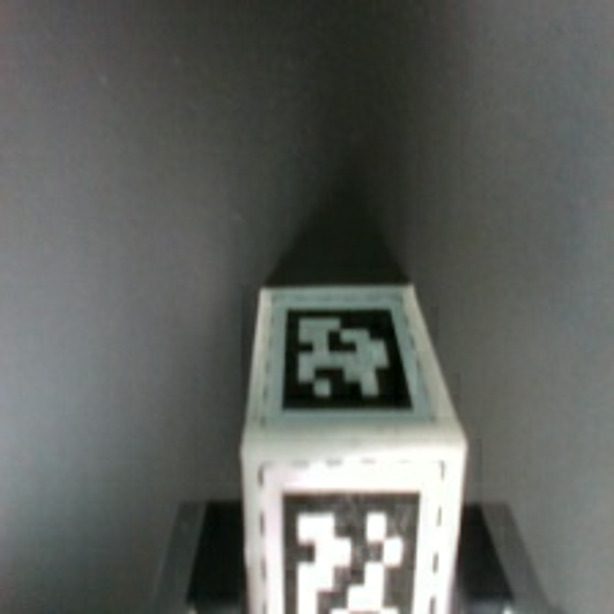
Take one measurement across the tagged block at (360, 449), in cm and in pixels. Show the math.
True span ~ 3.0 cm
Edges: (242, 449), (464, 449)
Span in the image = 464 - 242 = 222 px
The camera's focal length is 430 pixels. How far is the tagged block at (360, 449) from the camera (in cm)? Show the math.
Depth = focal length * true span / span in the image = 430 * 3.0 / 222 = 5.8 cm
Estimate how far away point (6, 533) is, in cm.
9.7
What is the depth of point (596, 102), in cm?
7.9
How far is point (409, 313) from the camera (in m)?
0.07
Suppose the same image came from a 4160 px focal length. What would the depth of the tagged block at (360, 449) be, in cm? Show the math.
Depth = focal length * true span / span in the image = 4160 * 3.0 / 222 = 56.2 cm
